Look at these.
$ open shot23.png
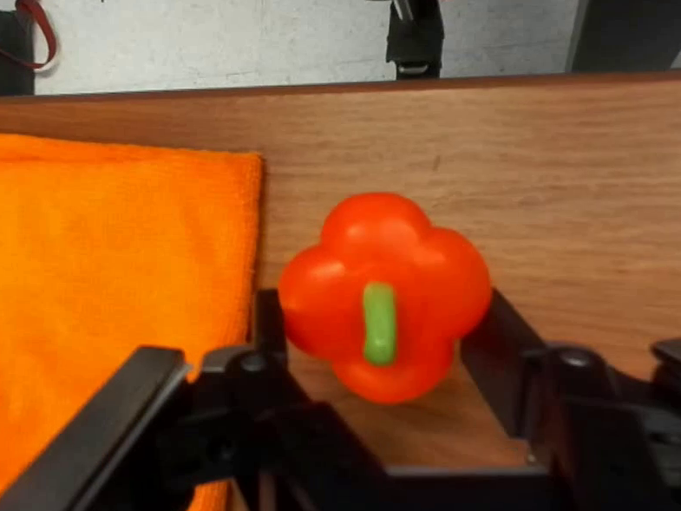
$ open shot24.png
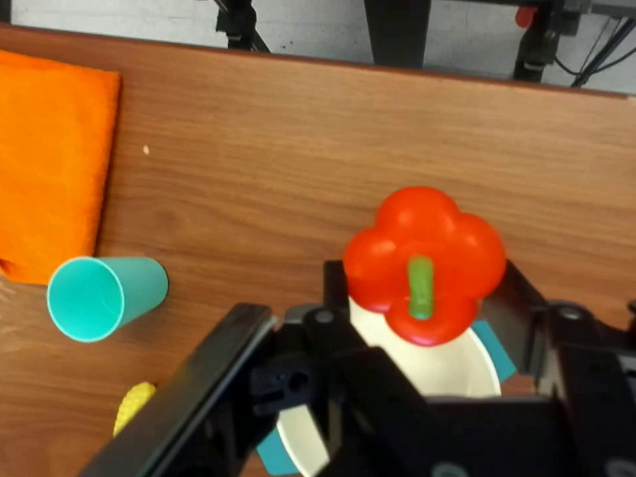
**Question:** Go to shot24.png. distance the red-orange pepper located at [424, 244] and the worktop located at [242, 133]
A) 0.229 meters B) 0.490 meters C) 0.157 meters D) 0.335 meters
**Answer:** A

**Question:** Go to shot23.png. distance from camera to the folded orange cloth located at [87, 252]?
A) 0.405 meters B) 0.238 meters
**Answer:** B

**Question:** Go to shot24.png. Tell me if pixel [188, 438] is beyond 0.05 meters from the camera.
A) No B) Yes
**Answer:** B

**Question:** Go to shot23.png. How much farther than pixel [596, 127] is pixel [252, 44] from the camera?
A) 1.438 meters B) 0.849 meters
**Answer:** B

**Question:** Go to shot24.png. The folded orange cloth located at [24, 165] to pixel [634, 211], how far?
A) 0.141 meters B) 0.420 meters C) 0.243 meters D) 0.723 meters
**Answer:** B

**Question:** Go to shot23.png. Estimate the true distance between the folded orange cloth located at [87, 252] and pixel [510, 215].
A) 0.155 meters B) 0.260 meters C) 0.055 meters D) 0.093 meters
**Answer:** A

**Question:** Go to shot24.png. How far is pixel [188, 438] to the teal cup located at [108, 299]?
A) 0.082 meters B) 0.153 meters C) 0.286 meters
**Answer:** C

